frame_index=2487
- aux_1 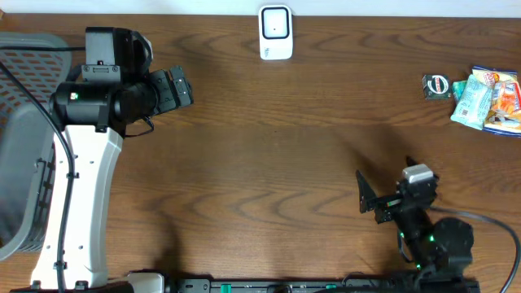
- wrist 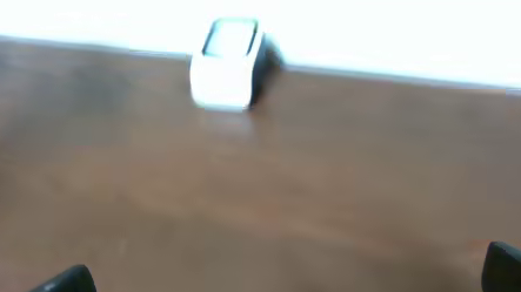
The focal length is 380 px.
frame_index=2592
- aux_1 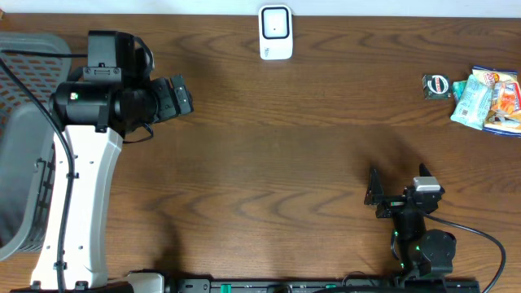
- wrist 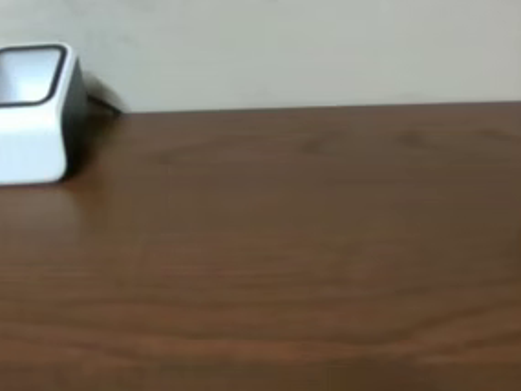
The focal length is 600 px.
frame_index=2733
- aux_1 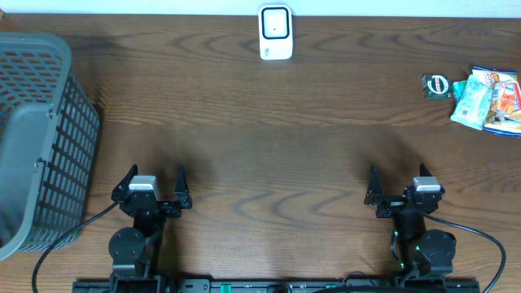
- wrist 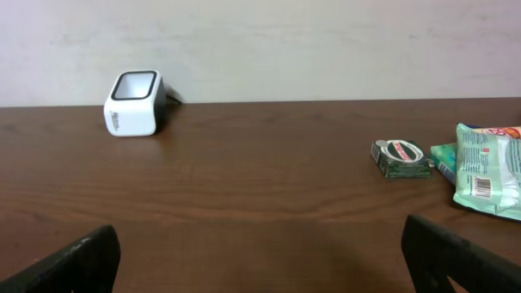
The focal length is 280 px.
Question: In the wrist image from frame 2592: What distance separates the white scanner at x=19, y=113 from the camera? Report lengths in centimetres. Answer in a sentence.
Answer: I'd estimate 48.7 cm.

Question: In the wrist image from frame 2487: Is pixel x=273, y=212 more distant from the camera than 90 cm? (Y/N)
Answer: N.

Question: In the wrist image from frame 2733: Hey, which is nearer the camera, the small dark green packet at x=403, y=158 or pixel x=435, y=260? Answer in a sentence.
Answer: Pixel x=435, y=260 is closer to the camera.

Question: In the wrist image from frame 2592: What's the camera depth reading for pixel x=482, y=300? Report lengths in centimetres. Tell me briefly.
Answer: 35.2 cm, roughly.

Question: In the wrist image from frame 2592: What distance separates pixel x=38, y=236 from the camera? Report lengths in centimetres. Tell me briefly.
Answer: 44.2 cm.

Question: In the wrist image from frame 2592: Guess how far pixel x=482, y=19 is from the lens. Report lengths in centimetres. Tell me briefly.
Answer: 56.0 cm or so.

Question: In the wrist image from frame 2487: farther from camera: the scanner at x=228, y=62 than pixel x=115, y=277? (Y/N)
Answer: Y.

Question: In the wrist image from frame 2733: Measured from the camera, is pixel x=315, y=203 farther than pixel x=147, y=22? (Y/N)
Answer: N.

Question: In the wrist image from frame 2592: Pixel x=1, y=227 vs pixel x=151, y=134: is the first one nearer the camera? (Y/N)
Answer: Y.

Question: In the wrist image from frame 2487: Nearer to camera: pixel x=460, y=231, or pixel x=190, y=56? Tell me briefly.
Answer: Pixel x=460, y=231, by the look of it.

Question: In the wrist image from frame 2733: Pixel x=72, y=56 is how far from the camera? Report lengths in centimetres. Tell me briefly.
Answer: Somewhere near 57.9 cm.

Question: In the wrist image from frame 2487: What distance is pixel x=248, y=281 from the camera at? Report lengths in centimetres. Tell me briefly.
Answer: Maybe 33.0 cm.

